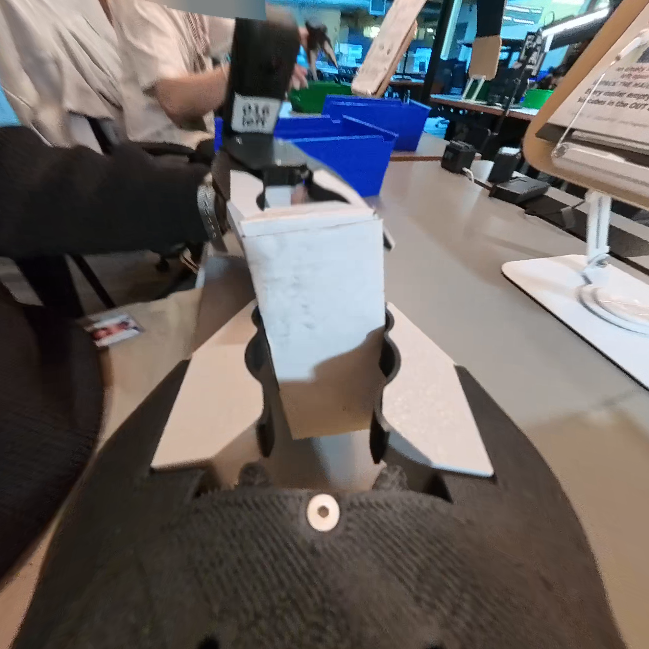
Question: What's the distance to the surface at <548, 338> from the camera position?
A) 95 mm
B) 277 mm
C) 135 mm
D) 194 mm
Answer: B

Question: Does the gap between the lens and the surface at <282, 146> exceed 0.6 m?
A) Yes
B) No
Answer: B

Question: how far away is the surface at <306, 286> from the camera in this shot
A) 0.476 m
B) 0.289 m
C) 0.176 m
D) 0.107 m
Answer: D

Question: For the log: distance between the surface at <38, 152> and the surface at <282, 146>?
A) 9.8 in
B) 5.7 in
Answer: A

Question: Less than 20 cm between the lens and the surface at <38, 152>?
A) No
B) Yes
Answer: A

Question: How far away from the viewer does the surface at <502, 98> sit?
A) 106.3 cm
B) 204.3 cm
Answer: B

